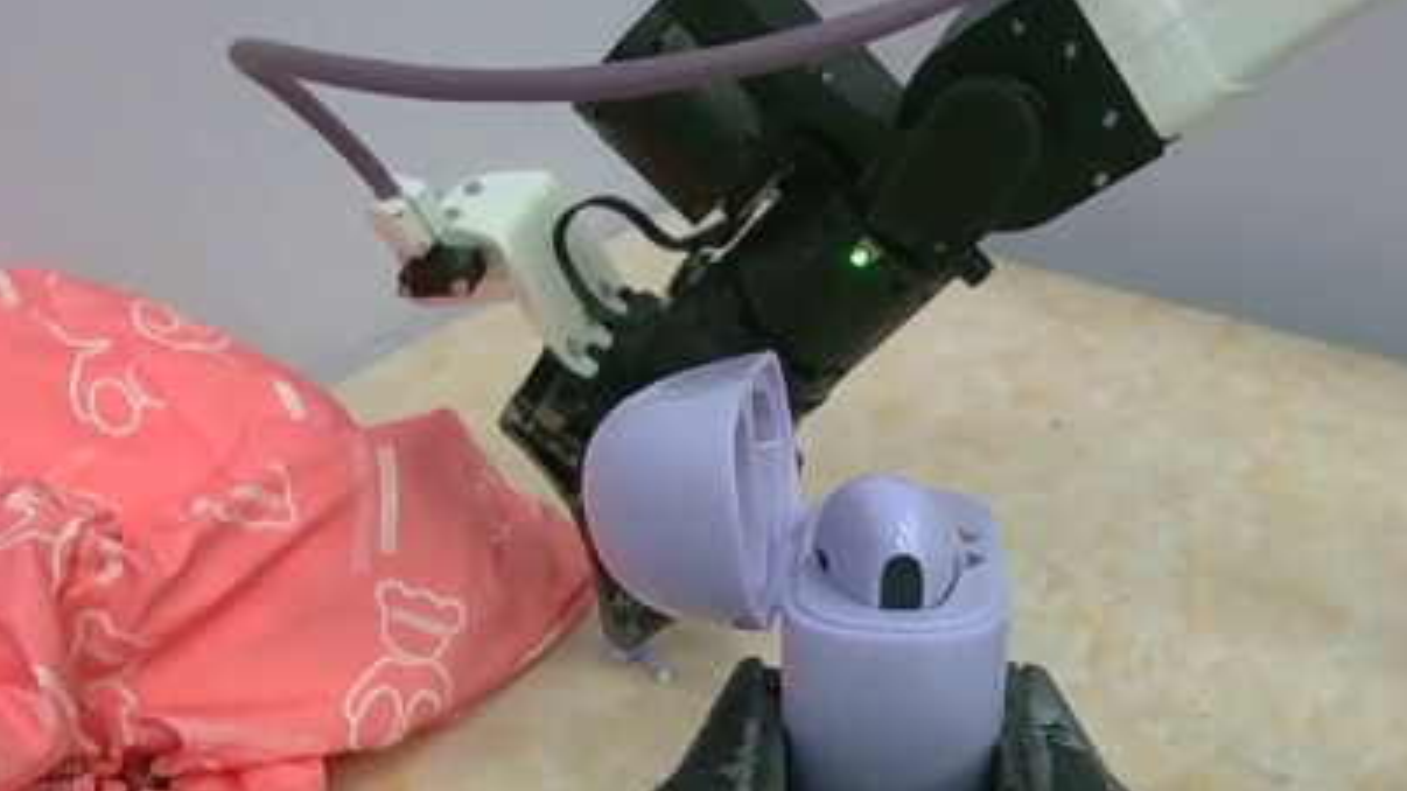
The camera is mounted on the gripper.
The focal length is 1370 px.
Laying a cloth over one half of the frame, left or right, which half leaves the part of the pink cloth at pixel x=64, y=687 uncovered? right
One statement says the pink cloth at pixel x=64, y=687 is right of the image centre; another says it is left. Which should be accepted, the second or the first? the second
